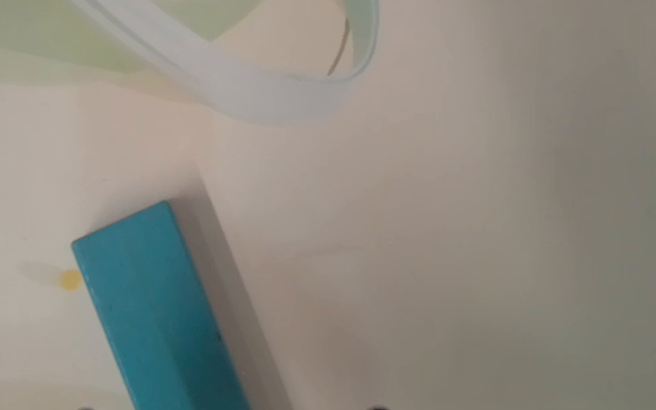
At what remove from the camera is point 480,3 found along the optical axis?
6.70 inches

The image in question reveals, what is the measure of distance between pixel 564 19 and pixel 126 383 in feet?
0.620

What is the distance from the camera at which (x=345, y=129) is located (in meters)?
0.156

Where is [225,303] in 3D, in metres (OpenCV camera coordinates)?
(-0.034, 0.029, 0.144)

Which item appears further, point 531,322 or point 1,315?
point 531,322

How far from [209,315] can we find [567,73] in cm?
15.1

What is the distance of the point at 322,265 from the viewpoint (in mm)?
154

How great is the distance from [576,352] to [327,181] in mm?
106

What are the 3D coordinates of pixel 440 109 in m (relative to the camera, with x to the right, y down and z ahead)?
(0.037, -0.032, 0.166)

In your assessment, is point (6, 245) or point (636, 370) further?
point (636, 370)

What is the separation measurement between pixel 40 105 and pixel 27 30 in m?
0.023

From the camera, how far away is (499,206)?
175mm

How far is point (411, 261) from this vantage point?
0.539 ft

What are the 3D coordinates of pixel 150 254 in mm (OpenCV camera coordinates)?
(-52, 14, 126)

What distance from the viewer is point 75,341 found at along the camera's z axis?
13.0 centimetres

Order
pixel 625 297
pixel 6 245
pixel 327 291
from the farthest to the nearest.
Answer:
1. pixel 625 297
2. pixel 327 291
3. pixel 6 245

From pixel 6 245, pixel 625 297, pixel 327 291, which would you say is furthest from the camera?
pixel 625 297

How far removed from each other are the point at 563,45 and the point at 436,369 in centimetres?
11.7

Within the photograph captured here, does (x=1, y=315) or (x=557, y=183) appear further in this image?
(x=557, y=183)

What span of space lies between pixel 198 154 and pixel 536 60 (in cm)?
12.6

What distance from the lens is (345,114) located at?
156 mm

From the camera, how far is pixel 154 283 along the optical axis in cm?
12.6

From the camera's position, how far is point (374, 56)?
6.23 inches
